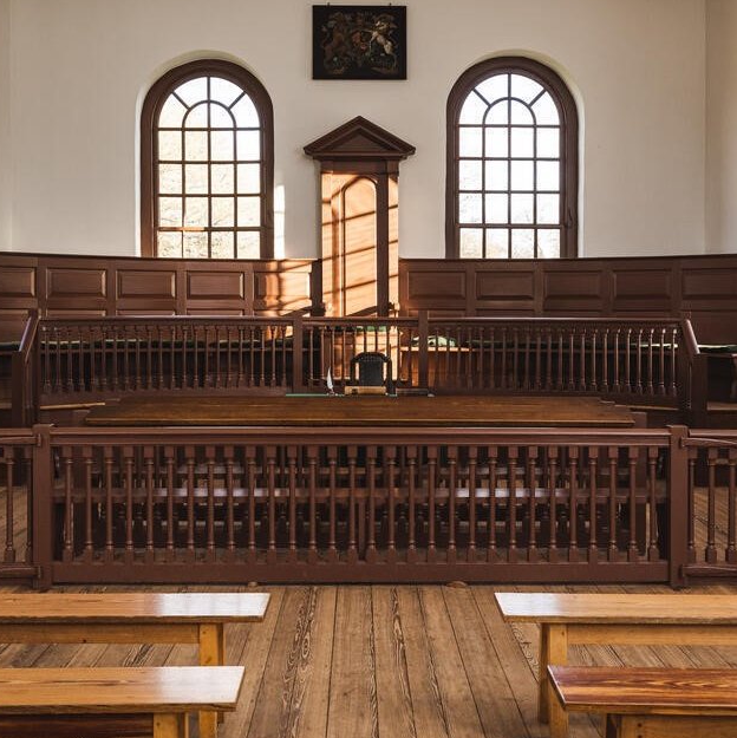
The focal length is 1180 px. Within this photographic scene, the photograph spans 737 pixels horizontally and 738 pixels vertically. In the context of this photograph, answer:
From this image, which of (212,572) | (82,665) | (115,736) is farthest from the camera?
(212,572)

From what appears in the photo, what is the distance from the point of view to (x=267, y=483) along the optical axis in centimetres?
583

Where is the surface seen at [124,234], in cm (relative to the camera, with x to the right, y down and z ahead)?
(-251, -138, 1219)

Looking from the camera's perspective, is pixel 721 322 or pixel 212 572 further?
pixel 721 322

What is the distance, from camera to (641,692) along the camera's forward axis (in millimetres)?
2802

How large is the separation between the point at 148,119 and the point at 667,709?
10683 millimetres

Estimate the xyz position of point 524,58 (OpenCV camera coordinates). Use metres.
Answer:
(1.63, -3.23, 12.41)

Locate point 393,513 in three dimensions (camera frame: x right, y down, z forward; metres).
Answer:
(0.12, 0.70, 5.71)

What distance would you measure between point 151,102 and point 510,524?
8168 millimetres

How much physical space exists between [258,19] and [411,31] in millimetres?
1570

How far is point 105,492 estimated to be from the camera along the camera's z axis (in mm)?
5617

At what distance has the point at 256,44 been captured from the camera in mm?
12162

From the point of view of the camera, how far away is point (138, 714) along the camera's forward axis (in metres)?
2.81

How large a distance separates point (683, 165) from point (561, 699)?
10261 millimetres

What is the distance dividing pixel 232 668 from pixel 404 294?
9351 millimetres

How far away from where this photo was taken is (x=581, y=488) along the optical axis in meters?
6.34

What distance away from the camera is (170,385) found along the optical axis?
9.94 m

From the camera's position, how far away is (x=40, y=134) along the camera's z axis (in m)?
12.1

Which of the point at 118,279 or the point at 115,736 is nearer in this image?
the point at 115,736

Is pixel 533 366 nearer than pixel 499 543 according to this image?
No

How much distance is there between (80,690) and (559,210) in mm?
10343

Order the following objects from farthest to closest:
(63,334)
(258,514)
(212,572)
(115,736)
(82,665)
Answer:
(63,334) > (258,514) > (212,572) > (82,665) > (115,736)

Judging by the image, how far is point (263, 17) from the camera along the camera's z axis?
1216 centimetres
